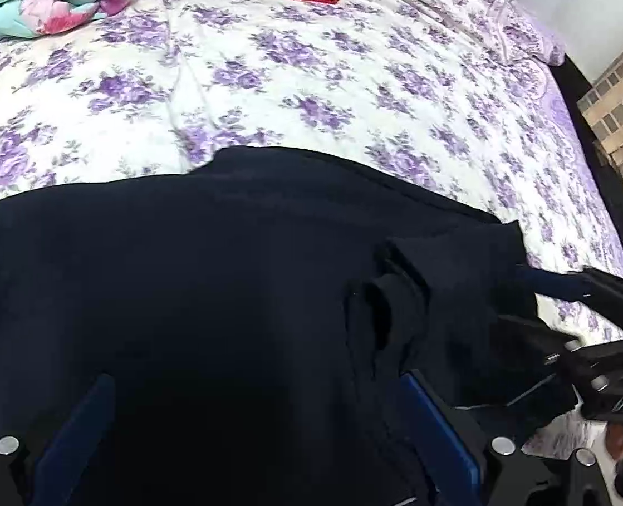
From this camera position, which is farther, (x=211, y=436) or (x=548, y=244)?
(x=548, y=244)

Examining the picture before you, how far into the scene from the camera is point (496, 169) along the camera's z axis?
0.386 meters

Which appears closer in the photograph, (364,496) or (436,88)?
(364,496)

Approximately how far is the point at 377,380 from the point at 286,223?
0.098 m

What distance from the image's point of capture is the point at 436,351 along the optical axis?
0.648ft

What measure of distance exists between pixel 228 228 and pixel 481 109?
0.480 m

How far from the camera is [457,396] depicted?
0.648ft

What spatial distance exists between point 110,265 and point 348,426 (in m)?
0.134

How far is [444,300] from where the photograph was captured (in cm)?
20.3

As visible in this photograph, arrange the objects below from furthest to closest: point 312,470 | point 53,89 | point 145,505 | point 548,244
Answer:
point 548,244
point 53,89
point 312,470
point 145,505

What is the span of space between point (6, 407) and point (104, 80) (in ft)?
0.731

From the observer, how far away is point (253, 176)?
19.1 centimetres

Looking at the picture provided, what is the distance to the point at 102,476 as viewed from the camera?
9.5 cm

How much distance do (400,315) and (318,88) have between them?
222 millimetres

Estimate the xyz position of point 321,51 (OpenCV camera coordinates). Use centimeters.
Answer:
(1.9, -22.3, 33.5)

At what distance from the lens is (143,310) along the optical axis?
5.23 inches

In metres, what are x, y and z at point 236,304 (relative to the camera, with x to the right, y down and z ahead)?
(-0.034, 0.023, 0.153)

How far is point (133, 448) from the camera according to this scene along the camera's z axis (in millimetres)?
106

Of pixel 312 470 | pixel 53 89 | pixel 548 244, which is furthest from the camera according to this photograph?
pixel 548 244

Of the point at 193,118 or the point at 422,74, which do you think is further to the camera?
the point at 422,74

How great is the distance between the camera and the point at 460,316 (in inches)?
8.15

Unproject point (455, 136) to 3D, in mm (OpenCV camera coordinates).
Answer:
(173, -137, 364)

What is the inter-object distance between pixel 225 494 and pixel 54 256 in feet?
0.417
